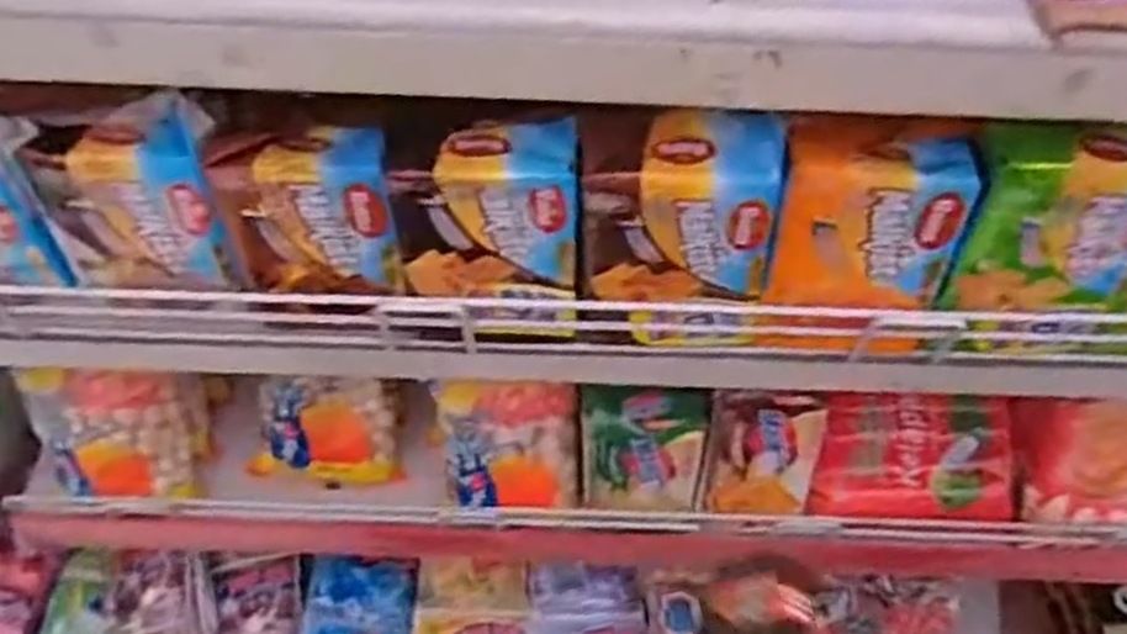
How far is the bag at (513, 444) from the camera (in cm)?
65.0
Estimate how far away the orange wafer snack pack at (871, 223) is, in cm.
43.8
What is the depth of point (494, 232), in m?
0.424
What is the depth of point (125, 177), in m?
0.423
